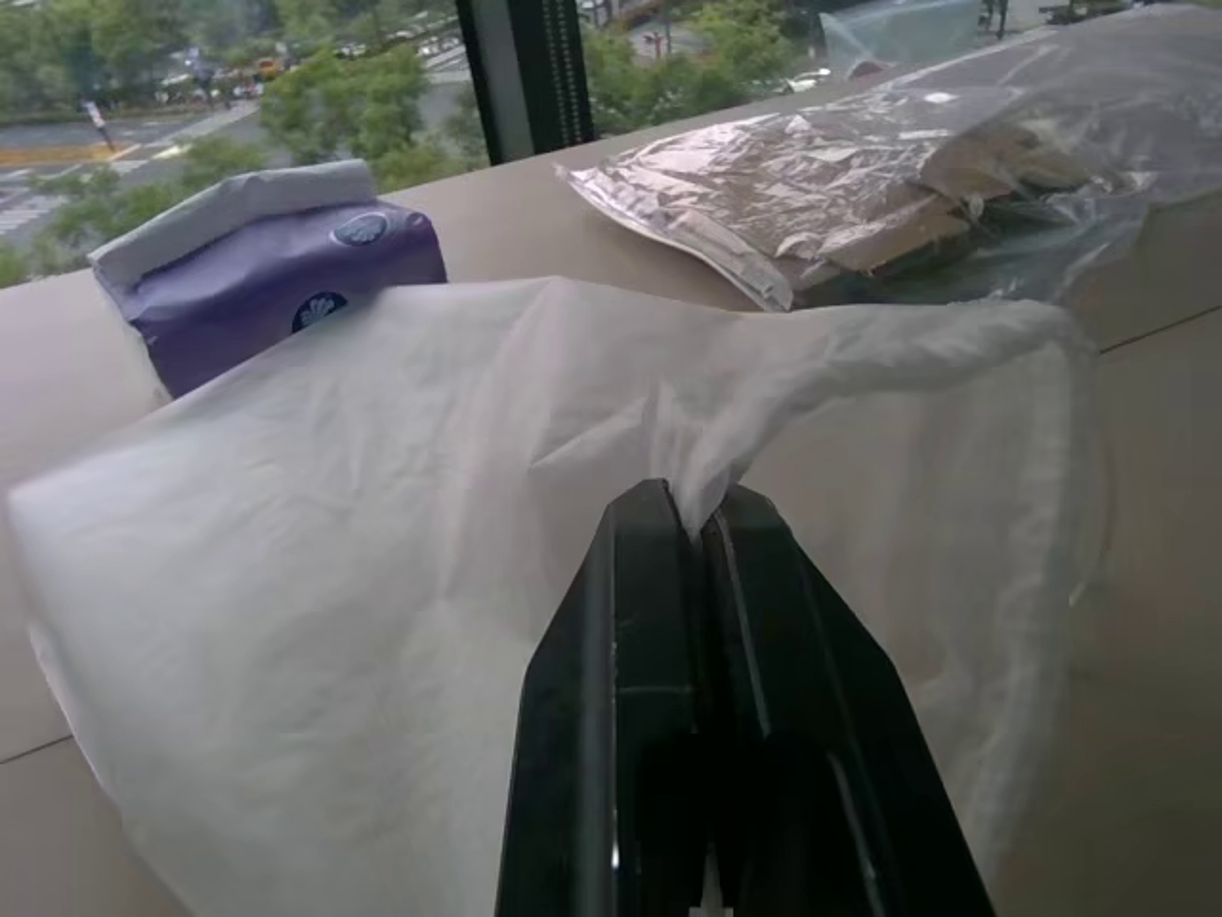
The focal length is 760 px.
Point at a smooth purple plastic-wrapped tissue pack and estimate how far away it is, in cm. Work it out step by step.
Position in the image: (260, 260)
Opposite edges: (126, 321), (396, 204)
Size in pixels = √((396 - 126)² + (321 - 204)²) = 294 px
Real size ≈ 11.7 cm
Distance from the camera = focal length · real size / size in pixels = 760 · 11.7 / 294 = 30.2 cm
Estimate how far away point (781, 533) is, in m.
0.075
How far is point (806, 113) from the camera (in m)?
0.438
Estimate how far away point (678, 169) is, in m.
0.411
